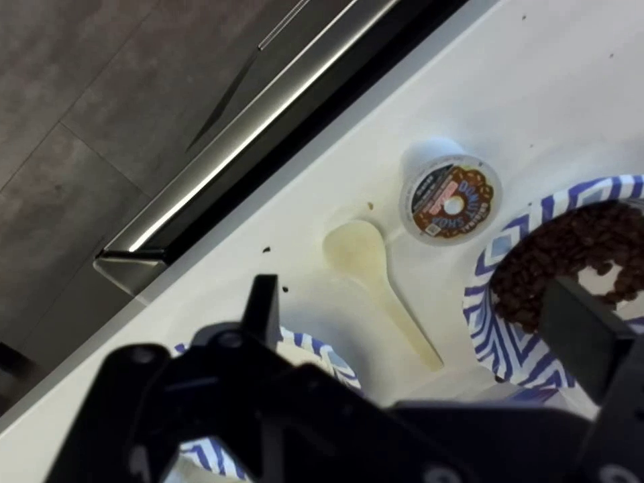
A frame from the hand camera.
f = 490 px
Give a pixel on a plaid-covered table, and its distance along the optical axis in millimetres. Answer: Not in this picture.
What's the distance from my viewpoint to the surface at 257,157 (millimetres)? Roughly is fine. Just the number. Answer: 335
